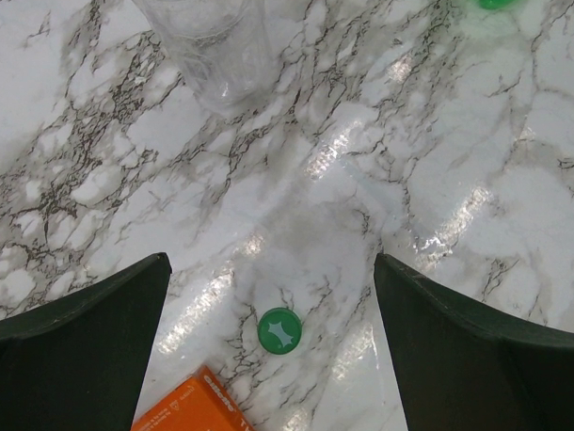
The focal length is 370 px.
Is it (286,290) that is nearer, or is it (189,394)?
(189,394)

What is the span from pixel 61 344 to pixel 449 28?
0.309 metres

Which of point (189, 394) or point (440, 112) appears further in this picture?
point (440, 112)

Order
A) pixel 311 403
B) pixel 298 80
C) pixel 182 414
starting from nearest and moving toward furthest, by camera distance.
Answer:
pixel 182 414, pixel 311 403, pixel 298 80

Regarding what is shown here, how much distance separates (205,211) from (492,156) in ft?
0.691

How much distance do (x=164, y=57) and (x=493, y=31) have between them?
0.248 metres

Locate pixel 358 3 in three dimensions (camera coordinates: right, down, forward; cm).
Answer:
(5.4, -16.0, 27.7)

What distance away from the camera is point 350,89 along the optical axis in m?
0.271

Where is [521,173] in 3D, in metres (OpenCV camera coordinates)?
(0.169, -0.030, 0.264)

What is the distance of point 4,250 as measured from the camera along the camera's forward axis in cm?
26.2

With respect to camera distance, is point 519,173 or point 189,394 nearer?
point 189,394

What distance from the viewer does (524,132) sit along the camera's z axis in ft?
0.874

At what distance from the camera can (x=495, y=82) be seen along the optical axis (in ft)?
0.886

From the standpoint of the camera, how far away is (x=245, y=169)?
0.873 feet

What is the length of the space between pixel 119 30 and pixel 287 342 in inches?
10.23

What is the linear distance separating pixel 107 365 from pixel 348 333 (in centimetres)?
18.5

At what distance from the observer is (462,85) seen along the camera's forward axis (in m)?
0.270

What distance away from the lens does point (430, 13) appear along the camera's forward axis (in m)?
0.275

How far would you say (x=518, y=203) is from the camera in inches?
10.31

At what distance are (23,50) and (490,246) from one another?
37.5cm

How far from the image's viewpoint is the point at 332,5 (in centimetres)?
27.7

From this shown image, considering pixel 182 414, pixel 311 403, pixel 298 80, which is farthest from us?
pixel 298 80

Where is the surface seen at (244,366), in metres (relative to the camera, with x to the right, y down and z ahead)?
(-0.030, 0.104, 0.253)
